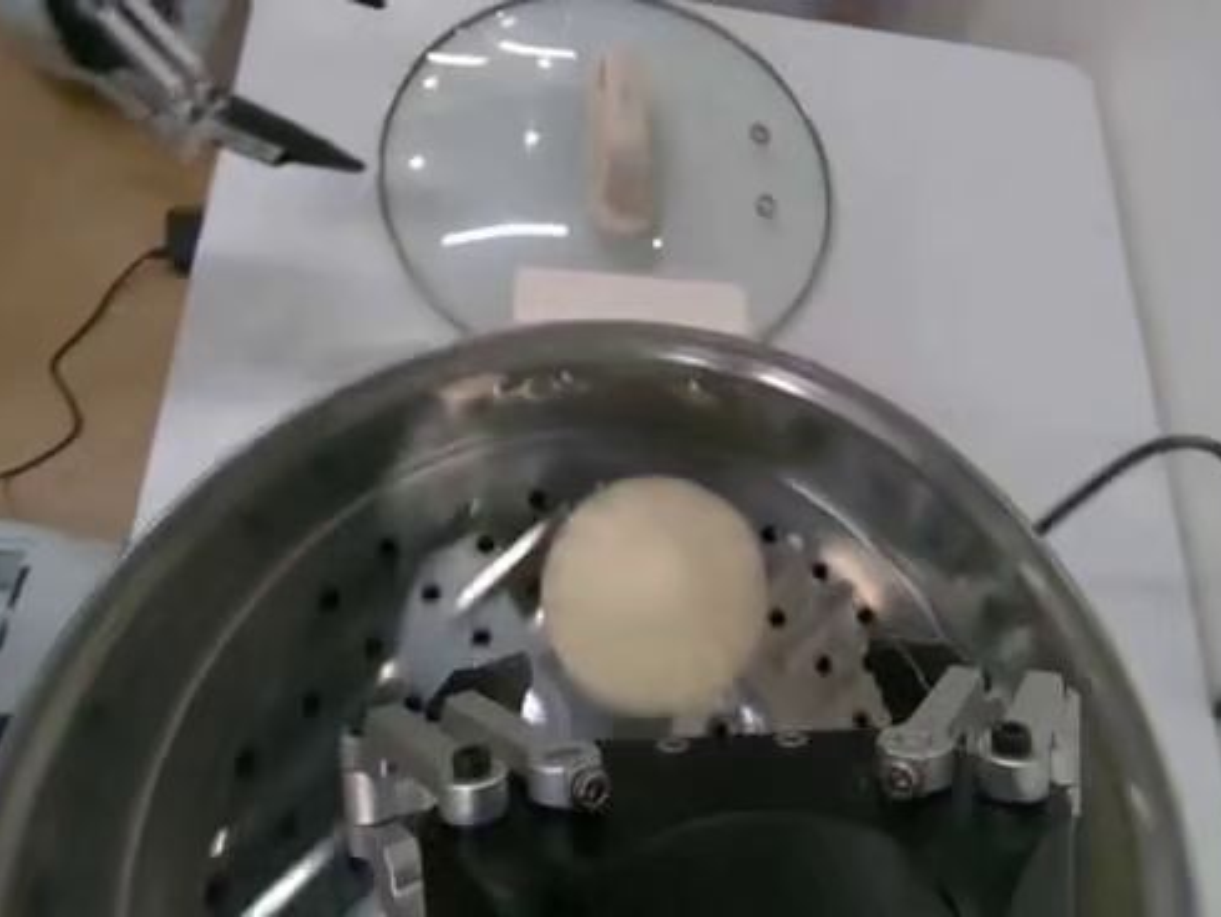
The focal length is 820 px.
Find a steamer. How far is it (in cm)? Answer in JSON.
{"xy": [232, 601], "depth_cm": 24.6}
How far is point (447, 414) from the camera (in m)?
0.254
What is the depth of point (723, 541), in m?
0.250
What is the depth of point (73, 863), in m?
0.205
